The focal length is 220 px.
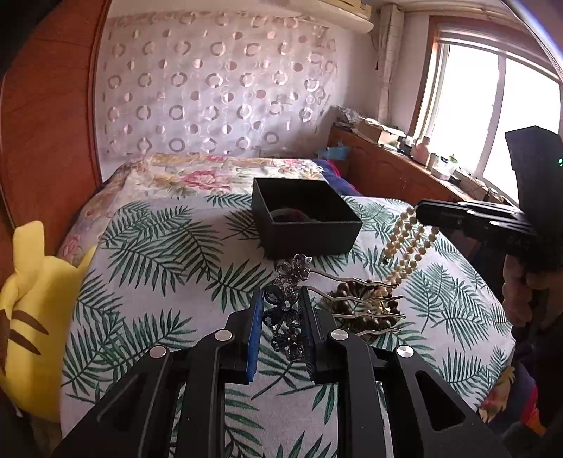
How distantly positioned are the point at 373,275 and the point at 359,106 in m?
2.454

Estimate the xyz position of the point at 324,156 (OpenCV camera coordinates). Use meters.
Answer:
(0.395, -0.763, 1.856)

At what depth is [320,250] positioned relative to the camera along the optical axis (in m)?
0.287

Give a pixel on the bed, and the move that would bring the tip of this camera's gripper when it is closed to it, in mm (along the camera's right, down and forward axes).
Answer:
(158, 247), offset (-164, -25, 126)

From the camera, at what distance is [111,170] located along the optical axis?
62.55 inches

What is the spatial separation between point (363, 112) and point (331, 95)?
0.422 meters

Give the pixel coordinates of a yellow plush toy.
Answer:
(31, 299)

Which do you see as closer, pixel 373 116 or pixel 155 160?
pixel 155 160

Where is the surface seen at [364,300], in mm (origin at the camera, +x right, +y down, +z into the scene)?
(97, 70, 232)

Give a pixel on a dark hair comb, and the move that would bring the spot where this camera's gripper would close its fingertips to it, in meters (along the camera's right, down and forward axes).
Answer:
(291, 307), offset (0.006, 0.004, -0.010)

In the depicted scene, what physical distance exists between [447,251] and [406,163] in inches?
50.24

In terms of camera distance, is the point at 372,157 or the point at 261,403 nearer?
the point at 261,403

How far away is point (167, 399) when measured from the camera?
0.049 m

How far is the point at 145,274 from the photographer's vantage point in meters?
0.219

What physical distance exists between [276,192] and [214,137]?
185.3 centimetres

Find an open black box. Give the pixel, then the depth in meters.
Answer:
(309, 226), 0.253 meters

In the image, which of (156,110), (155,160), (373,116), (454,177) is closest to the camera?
(155,160)

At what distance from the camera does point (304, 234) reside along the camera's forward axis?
259 mm

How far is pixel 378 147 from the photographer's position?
1.567m

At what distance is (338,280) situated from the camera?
0.860 feet

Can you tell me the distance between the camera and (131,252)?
9.38 inches
